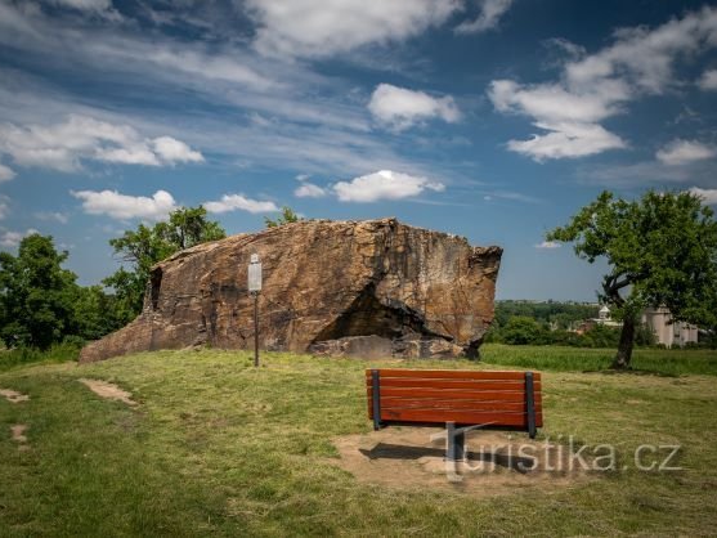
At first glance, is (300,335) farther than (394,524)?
Yes

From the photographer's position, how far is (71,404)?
11.1m

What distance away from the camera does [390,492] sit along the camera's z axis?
6.36m

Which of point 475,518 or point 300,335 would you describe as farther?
point 300,335

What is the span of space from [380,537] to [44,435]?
6561 millimetres

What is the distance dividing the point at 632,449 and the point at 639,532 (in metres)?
3.30

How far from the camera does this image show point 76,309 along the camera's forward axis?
44129mm

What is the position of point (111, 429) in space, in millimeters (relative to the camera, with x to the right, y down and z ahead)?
(-4326, 2805, 9123)

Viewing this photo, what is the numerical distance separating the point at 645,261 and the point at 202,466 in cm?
1968

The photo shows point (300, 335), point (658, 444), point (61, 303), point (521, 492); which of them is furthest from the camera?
point (61, 303)

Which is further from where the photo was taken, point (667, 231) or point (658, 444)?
point (667, 231)

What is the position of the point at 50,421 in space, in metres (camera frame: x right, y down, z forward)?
(-5.76, 2.86, 9.72)

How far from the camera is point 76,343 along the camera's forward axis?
4115cm

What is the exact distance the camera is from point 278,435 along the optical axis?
8.81m

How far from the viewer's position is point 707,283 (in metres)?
21.5

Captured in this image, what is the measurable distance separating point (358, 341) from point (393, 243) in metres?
4.16

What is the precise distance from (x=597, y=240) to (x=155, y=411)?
19.1 m

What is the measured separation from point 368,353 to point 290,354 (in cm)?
318

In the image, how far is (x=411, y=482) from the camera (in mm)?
6853

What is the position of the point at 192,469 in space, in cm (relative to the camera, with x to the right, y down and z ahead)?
(-227, 274, 716)

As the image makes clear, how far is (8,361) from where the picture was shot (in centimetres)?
2916

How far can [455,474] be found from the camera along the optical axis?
708 cm

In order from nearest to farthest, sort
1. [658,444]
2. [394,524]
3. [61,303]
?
[394,524]
[658,444]
[61,303]
